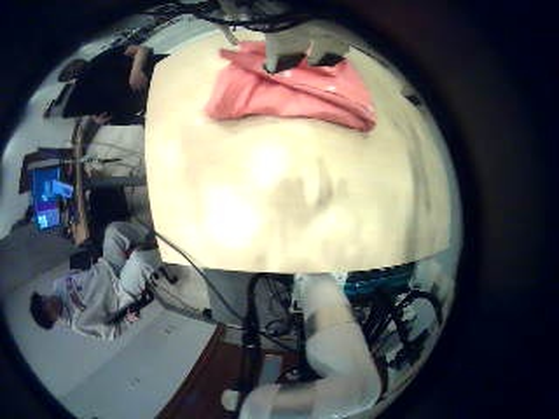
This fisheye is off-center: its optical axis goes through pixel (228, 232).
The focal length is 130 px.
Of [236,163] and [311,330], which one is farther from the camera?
[236,163]

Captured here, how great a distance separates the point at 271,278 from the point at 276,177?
1.108 feet

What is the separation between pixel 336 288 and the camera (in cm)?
20.1

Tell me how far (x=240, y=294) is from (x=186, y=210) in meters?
0.399

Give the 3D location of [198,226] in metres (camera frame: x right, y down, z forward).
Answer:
(-0.069, -0.014, 0.292)

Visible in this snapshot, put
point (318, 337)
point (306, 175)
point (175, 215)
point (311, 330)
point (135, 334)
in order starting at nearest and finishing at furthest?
point (318, 337)
point (311, 330)
point (306, 175)
point (175, 215)
point (135, 334)

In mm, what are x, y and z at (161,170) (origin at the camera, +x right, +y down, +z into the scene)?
(-168, -157, 287)

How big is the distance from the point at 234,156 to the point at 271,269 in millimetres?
239

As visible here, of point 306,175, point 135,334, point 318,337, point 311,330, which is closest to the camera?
point 318,337

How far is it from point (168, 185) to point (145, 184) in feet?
3.570

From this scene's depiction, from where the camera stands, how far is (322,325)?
138 mm

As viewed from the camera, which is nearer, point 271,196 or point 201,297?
point 271,196

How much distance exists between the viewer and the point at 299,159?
19.1cm

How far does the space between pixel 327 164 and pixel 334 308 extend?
24.1cm

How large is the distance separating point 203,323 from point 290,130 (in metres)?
1.858

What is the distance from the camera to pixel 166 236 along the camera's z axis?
1.098 ft

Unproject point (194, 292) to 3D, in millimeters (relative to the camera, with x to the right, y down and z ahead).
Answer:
(-409, 729, 1469)

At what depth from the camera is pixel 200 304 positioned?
59.21 inches

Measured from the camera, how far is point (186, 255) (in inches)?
12.89

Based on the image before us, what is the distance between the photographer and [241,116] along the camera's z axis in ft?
0.634

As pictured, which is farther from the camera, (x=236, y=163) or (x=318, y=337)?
(x=236, y=163)

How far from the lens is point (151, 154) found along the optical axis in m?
0.286

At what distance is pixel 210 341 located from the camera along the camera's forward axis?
43.89 inches
